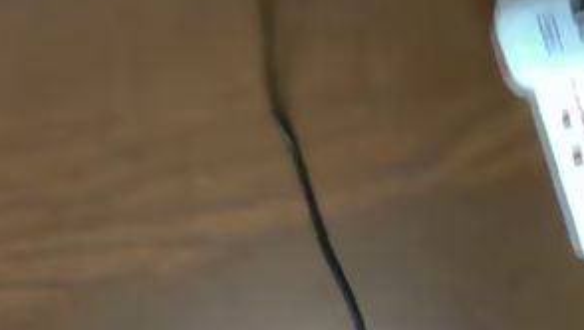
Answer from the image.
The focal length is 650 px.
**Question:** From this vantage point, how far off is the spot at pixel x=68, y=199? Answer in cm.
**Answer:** It's roughly 42.2 centimetres from the lens.

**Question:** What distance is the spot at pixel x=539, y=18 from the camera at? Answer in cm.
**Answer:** Maybe 32.2 centimetres.

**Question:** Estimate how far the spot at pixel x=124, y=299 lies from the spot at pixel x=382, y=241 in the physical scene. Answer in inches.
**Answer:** Around 6.3 inches, point to point.

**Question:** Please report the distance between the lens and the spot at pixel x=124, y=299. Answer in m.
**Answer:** 0.409 metres, roughly.

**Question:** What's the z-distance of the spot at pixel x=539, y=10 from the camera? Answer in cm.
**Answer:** Roughly 32.3 centimetres.

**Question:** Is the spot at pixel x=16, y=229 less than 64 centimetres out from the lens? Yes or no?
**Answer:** yes

